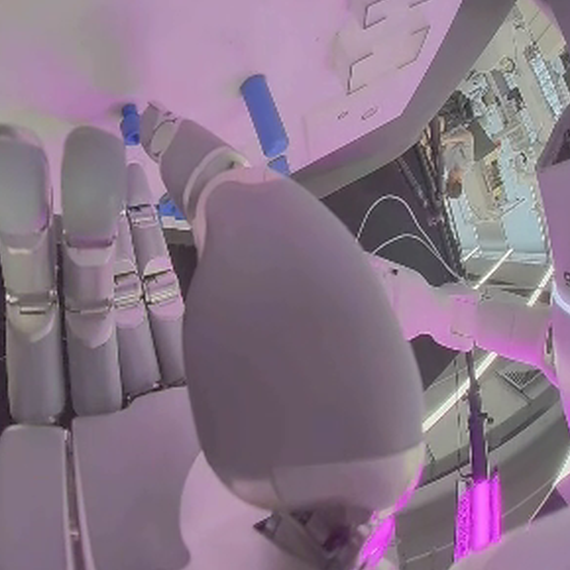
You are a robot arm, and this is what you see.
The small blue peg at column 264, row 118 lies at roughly 137mm from the camera.
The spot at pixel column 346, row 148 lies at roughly 414mm from the camera.
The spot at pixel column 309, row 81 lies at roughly 184mm from the camera.
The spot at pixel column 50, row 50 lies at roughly 58mm from the camera.
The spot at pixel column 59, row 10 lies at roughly 49mm from the camera.
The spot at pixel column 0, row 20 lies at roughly 34mm from the camera.
